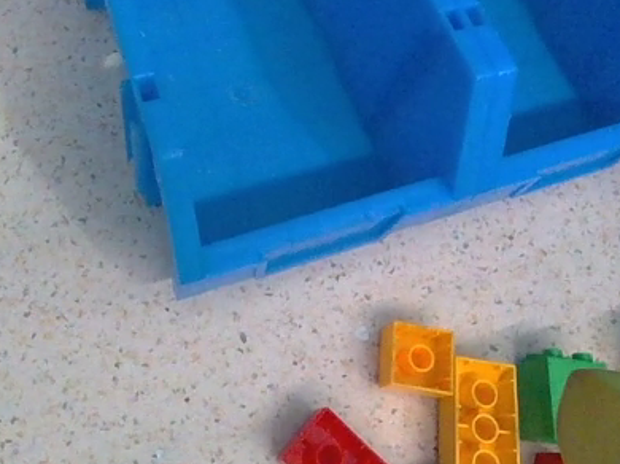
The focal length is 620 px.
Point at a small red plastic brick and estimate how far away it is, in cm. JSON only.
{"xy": [329, 458], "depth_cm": 28.4}
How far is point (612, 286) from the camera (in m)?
0.356
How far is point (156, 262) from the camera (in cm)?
32.9
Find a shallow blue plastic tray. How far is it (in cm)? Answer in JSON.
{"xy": [396, 10], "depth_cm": 30.9}
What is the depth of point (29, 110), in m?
0.356
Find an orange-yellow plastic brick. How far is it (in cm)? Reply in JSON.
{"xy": [479, 418], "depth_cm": 29.9}
